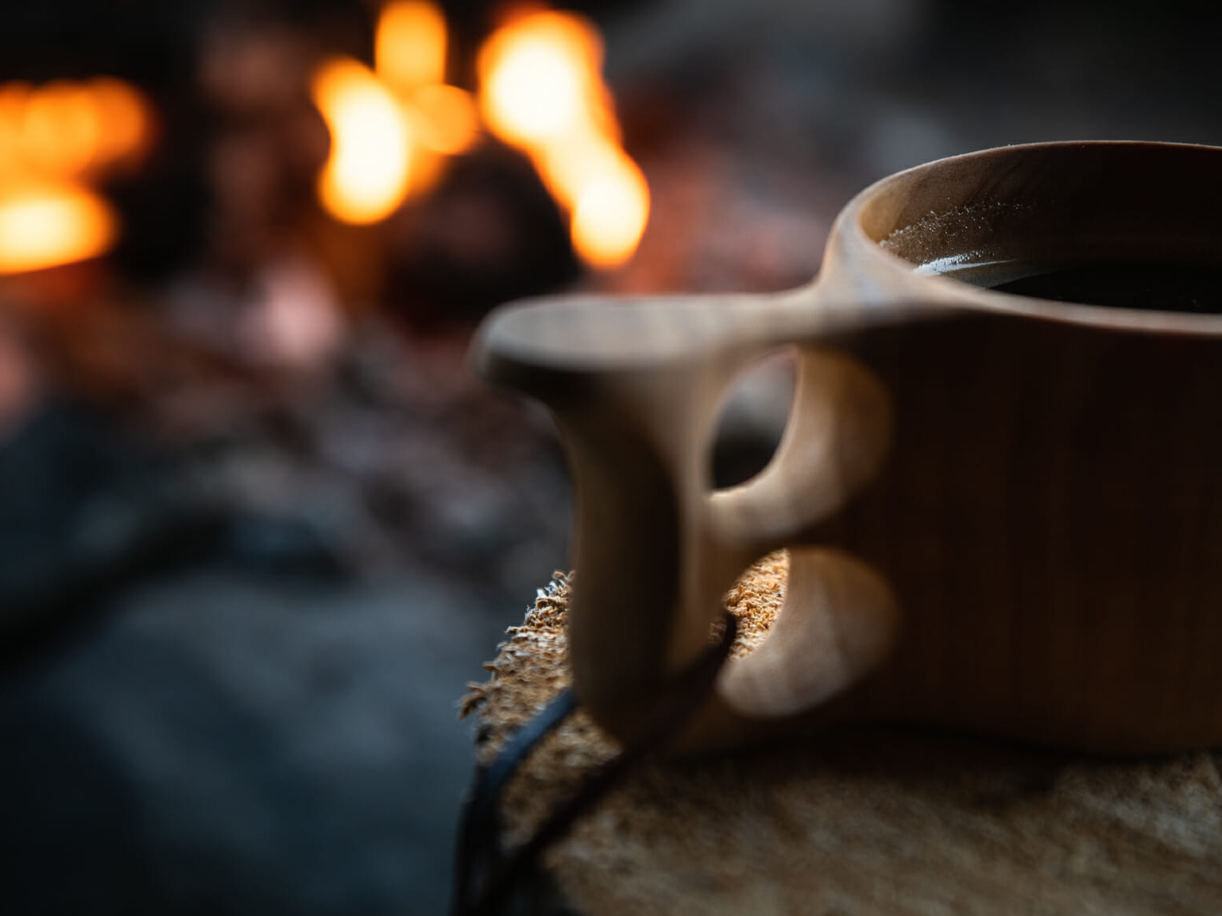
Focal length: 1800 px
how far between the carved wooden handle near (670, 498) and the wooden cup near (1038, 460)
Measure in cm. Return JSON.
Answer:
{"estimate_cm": 4.4}
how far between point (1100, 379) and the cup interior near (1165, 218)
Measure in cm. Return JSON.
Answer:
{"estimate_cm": 6.0}
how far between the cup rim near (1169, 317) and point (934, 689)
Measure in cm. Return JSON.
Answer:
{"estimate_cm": 5.7}
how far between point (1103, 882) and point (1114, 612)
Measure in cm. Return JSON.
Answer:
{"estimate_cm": 3.2}
